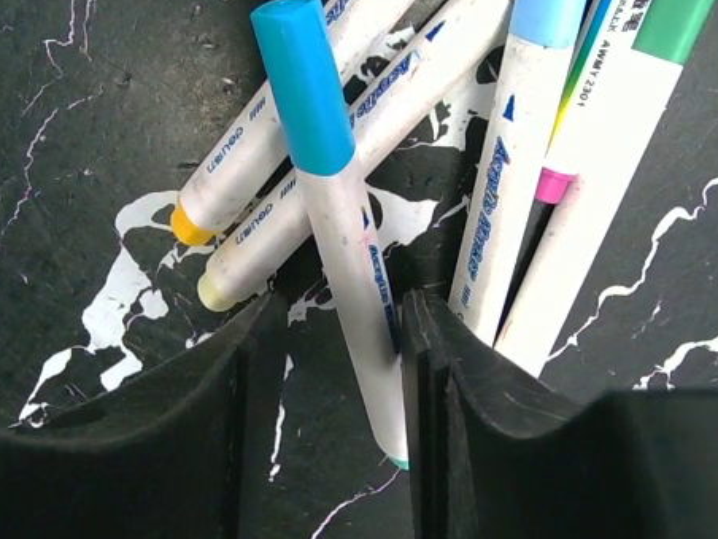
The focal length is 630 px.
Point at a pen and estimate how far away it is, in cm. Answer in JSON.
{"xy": [647, 72], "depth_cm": 12.5}
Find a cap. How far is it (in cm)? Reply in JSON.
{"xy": [289, 29], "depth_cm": 10.0}
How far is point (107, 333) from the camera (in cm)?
15.8
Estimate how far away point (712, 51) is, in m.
0.134
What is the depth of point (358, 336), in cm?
14.1
